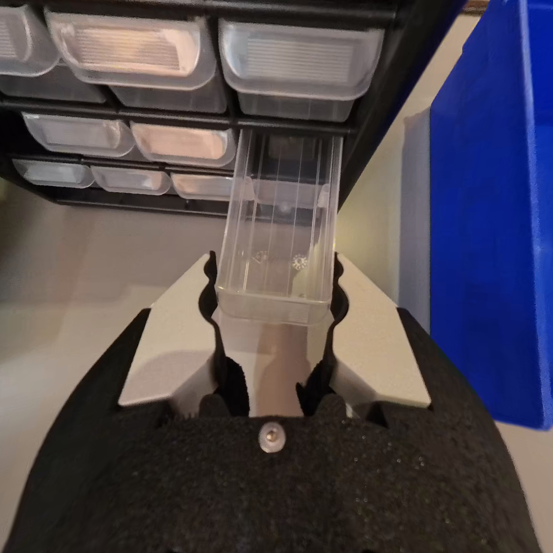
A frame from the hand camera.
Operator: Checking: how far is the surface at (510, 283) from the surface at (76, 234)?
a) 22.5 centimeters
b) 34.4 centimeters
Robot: b
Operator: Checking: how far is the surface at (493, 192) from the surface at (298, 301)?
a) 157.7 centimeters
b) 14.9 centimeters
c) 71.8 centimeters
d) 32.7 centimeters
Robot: b
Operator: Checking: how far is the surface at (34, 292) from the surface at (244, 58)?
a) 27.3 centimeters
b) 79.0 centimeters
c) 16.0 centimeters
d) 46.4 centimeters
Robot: a
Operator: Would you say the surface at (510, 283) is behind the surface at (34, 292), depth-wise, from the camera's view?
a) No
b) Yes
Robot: a
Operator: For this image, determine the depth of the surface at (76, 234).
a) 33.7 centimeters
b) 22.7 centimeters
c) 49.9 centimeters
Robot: b
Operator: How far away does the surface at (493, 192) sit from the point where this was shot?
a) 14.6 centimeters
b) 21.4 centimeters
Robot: a
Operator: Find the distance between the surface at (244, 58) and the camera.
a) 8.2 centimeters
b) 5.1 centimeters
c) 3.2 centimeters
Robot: a
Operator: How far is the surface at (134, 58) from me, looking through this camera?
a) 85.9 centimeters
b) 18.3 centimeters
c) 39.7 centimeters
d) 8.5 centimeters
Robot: d
